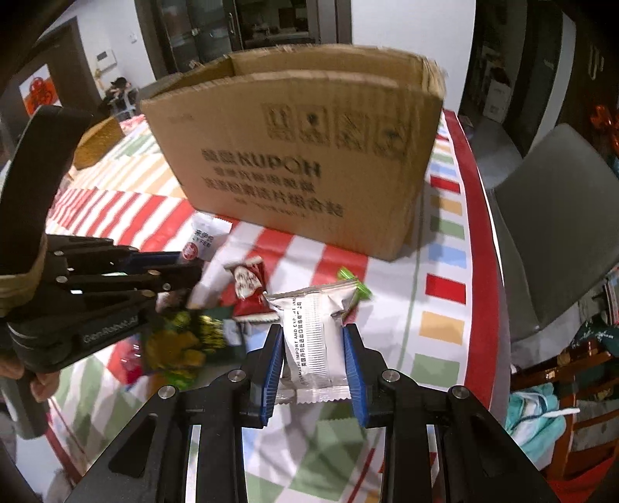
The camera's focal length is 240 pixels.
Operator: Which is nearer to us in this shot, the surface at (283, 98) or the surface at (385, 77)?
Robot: The surface at (283, 98)
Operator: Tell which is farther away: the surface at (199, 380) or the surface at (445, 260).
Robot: The surface at (445, 260)
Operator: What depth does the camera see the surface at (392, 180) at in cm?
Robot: 12.6 centimeters
